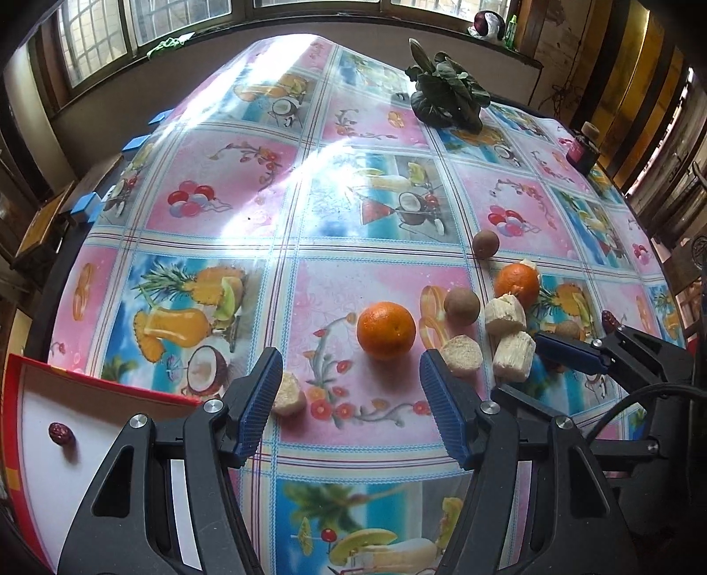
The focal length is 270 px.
(1) Tell me how far it is between the surface at 406,106 and the surface at 272,182. Reply in plain English.
Solution: Straight-line distance, the surface at 406,106 to the surface at 272,182: 26.3 centimeters.
(2) Are the camera and the surface at 327,458 less than 8 centimeters apart? Write 1 for yes and 0 for no.
Solution: 0
(3) From the camera, how far is the surface at 407,62? Use a full sentence.
Solution: Seen from the camera, the surface at 407,62 lies at a depth of 83.9 centimeters.
(4) please estimate depth for the surface at 526,132
Use a full sentence.
Solution: The picture puts the surface at 526,132 at a depth of 36.2 centimeters.
(5) How far does the camera sit from the surface at 466,509? Use a full sentence.
Solution: The surface at 466,509 has a depth from the camera of 4.3 centimeters.
(6) Looking at this photo, what's the depth of the surface at 406,106? Use a full sentence.
Solution: The camera sees the surface at 406,106 at a depth of 34.4 centimeters.
(7) camera to the surface at 272,182 distance pls
Use a full sentence.
Solution: The surface at 272,182 sits 23.7 centimeters from the camera.
